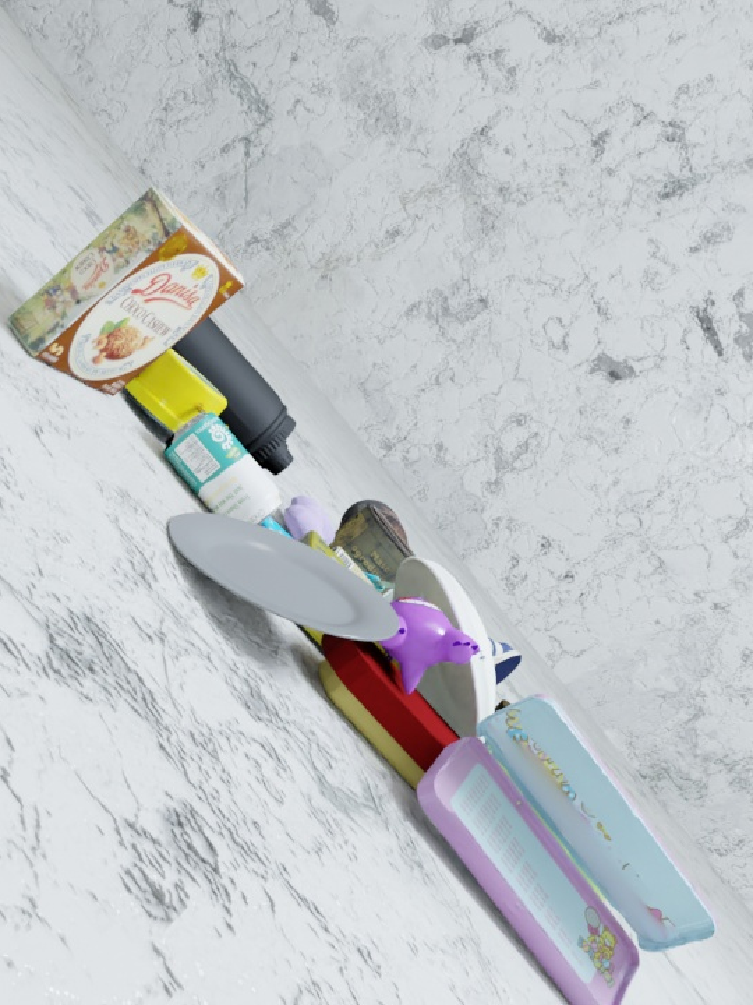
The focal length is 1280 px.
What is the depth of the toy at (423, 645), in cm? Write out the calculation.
Edge pixels: (391, 602), (478, 652)
True size across the line of sight ~ 7.6 cm
Size in pixels = sqrt((478 - 391)**2 + (652 - 602)**2) = 100 px
Distance = focal length * true size / size in pixels = 1280 * 7.6 / 100 = 97.3 cm
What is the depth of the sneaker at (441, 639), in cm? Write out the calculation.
Edge pixels: (391, 602), (514, 669)
True size across the line of sight ~ 15.1 cm
Size in pixels = sqrt((514 - 391)**2 + (669 - 602)**2) = 140 px
Distance = focal length * true size / size in pixels = 1280 * 15.1 / 140 = 138.1 cm
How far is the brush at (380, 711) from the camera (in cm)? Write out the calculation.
Edge pixels: (322, 641), (435, 761)
True size across the line of sight ~ 12.5 cm
Size in pixels = sqrt((435 - 322)**2 + (761 - 641)**2) = 165 px
Distance = focal length * true size / size in pixels = 1280 * 12.5 / 165 = 97.0 cm
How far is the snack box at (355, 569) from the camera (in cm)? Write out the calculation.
Edge pixels: (316, 531), (316, 647)
True size across the line of sight ~ 10.0 cm
Size in pixels = 647 - 531 = 116 px
Distance = focal length * true size / size in pixels = 1280 * 10.0 / 116 = 110.3 cm
